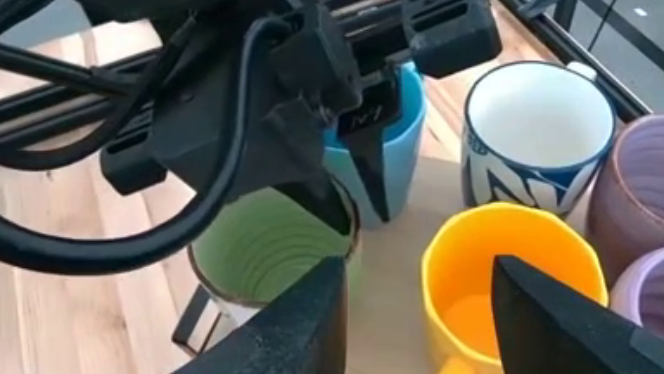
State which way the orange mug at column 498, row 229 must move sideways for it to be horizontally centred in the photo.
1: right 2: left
2
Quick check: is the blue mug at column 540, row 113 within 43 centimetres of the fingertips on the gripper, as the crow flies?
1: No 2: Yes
2
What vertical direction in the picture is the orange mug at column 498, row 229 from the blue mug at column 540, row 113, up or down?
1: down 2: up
1
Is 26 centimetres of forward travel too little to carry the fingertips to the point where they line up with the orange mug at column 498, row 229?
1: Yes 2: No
2
